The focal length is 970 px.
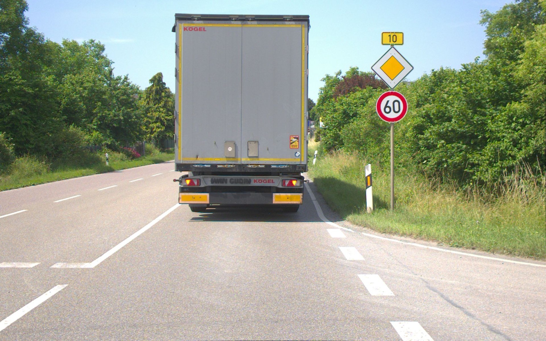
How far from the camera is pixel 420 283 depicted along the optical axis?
1070 centimetres

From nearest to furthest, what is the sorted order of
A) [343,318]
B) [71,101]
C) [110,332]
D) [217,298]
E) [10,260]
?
[110,332]
[343,318]
[217,298]
[10,260]
[71,101]

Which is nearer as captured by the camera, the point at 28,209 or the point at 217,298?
the point at 217,298

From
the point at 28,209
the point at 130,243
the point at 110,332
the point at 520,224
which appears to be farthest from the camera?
the point at 28,209

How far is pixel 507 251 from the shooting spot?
1334 cm

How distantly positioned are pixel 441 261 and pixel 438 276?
1.52m

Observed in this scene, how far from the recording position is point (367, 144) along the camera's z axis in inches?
1908

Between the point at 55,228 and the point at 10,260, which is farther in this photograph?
the point at 55,228

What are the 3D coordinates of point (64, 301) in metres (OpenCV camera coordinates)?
(-1.98, 1.28, 9.38)

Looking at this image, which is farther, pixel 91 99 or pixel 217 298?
pixel 91 99

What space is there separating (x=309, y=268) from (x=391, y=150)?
3003cm

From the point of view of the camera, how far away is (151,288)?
10.3 m

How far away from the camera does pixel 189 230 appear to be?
16937mm

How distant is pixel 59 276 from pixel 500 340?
18.0ft

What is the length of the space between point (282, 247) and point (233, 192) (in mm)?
5148

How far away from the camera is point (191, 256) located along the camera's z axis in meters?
13.1

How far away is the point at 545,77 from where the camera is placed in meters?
21.8

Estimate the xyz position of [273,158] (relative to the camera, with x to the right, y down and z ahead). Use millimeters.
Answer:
(38, -161, 18170)

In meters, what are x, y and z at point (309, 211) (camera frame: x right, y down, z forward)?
(0.86, 0.97, 21.53)

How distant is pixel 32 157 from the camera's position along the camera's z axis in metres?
46.2

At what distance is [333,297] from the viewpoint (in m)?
9.74

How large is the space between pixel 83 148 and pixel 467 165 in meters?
30.5

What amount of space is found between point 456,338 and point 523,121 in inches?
643
